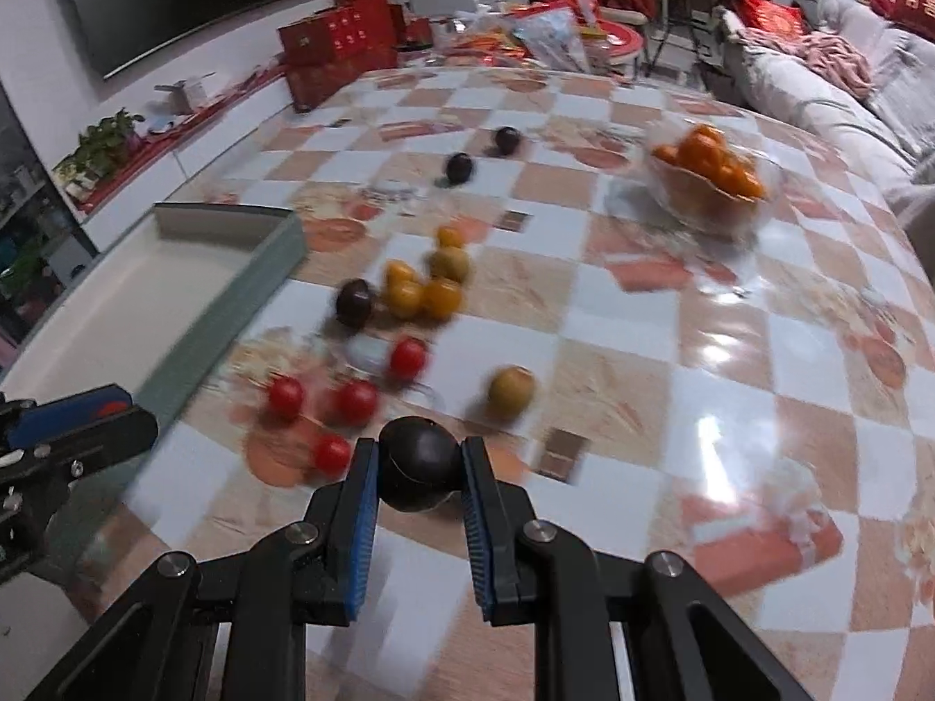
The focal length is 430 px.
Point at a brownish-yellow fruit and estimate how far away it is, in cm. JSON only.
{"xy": [510, 392], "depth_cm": 18.3}
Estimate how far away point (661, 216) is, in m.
0.274
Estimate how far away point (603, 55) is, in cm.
78.9
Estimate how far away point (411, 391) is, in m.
0.217
